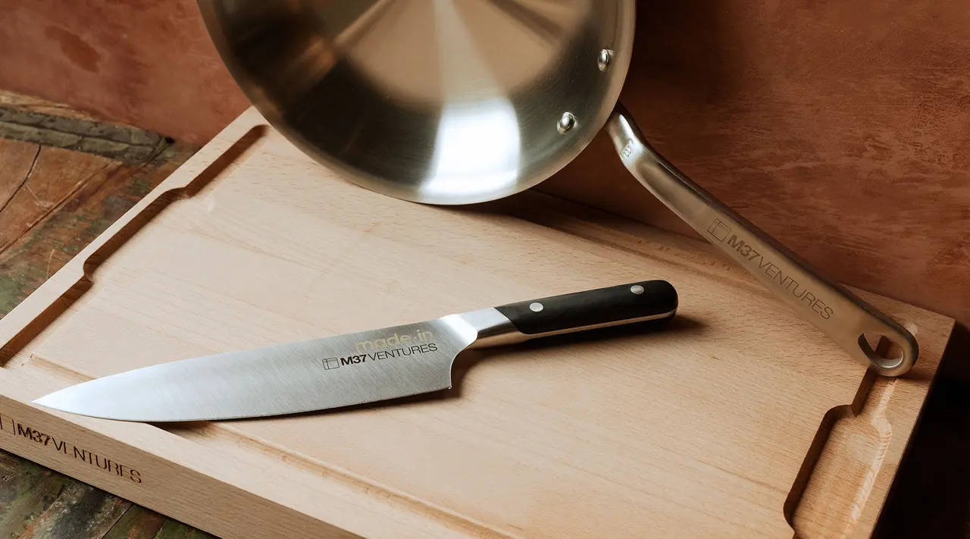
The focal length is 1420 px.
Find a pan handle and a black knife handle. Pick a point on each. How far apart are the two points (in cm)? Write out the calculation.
Pan handle: pixel (765, 255), depth ~ 72.0 cm
Black knife handle: pixel (592, 309), depth ~ 74.2 cm
Offset across the image ~ 9.0 cm
Depth offset = 74.2 - 72.0 = 2.2 cm
Straight-line distance = sqrt(offset across the image**2 + depth offset**2) = sqrt(9.0**2 + 2.2**2) = 9.3 cm
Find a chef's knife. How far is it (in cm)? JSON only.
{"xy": [349, 363], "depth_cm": 72.4}
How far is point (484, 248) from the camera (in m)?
0.814
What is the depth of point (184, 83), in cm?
93.0
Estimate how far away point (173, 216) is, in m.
0.832
